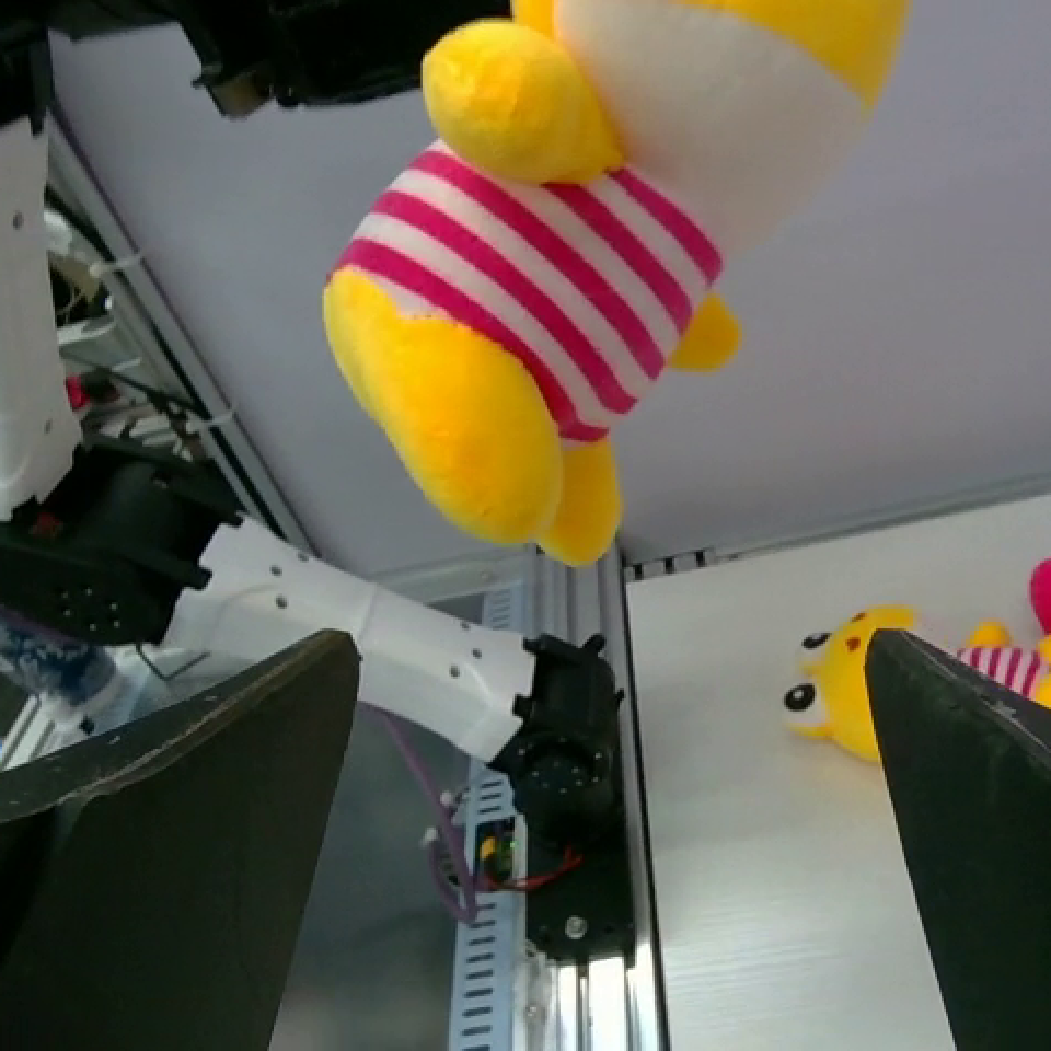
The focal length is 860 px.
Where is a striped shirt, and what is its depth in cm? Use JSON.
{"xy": [585, 279], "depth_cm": 17.4}
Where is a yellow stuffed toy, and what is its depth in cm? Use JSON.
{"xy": [625, 143], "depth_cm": 16.6}
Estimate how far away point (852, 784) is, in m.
0.582
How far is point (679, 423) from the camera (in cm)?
76.5
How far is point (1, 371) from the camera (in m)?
0.348
